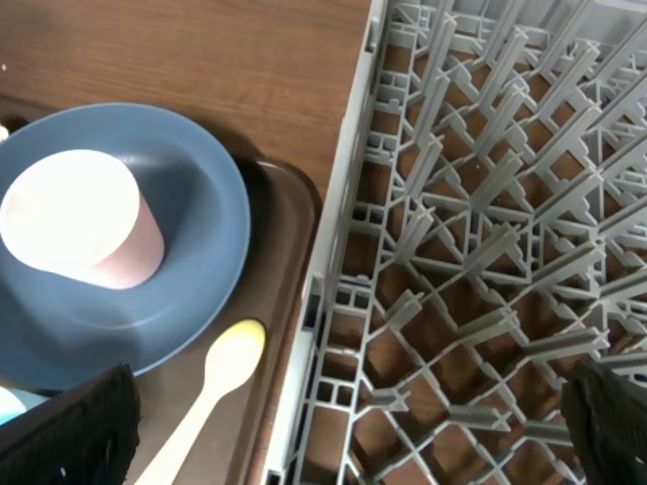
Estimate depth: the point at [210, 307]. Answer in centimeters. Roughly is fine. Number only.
28
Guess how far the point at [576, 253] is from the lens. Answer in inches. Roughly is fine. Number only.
11
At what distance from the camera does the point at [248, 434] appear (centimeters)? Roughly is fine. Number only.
29
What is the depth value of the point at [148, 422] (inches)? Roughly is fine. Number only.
12
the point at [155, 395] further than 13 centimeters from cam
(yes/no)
yes
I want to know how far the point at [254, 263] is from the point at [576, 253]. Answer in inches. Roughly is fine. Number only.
9
